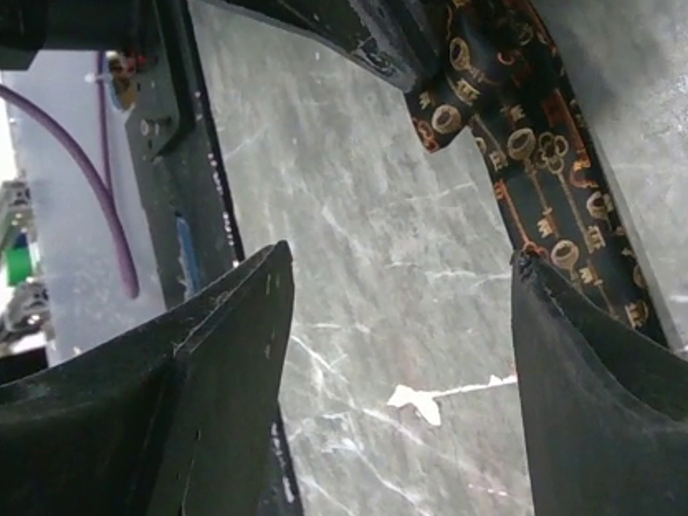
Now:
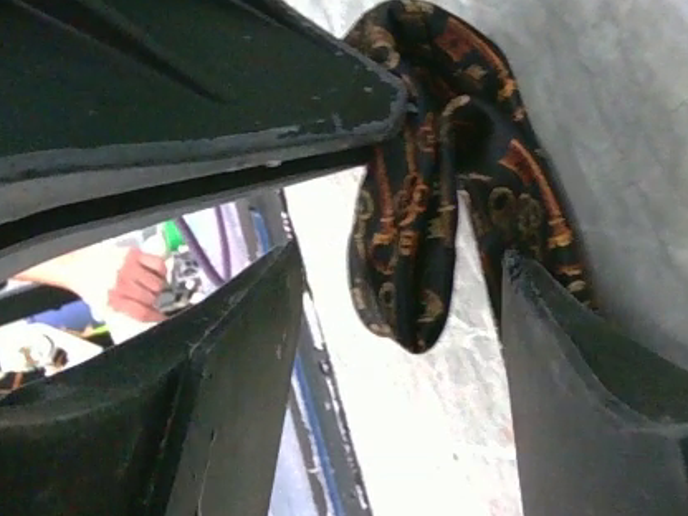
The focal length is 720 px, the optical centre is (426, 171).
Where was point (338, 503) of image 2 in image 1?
hidden
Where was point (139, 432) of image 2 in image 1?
on the gripper
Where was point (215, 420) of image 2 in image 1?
on the gripper
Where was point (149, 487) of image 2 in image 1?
on the gripper
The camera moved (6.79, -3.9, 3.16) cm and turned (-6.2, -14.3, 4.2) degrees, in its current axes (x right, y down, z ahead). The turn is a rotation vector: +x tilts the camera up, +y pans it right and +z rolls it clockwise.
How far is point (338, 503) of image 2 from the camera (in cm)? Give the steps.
Match in image 1: hidden, so can't triangulate
Depth by eye ≈ 40.7 cm
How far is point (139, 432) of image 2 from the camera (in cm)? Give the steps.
Match in image 1: it moves with the camera, so can't triangulate
Depth by eye ≈ 6.5 cm
